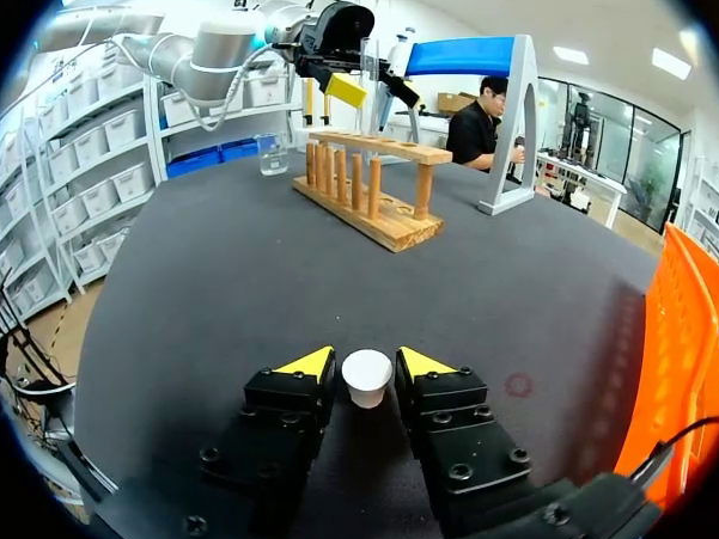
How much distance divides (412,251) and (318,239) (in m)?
0.090

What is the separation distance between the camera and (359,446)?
0.311ft

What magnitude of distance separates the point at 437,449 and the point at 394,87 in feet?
1.137

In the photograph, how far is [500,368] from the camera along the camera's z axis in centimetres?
12.1

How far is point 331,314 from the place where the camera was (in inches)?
6.43

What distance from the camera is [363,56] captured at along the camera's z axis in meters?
0.217

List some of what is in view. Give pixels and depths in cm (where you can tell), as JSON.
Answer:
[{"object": "glass beaker", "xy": [269, 155]}, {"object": "small white stopper", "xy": [365, 378], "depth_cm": 9.8}]

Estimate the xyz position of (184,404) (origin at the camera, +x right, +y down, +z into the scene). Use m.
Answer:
(-0.099, 0.078, 0.102)

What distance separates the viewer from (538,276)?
0.187m

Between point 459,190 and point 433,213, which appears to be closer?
point 433,213

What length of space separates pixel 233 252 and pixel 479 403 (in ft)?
0.773

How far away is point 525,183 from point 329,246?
358 millimetres

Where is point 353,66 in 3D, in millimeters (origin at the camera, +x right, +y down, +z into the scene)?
(-10, -257, 244)

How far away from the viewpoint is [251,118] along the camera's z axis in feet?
6.129

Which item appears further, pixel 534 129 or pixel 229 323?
pixel 534 129

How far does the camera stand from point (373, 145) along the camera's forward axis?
0.233 metres

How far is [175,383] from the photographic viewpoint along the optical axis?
11.2cm

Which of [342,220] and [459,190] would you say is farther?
[459,190]
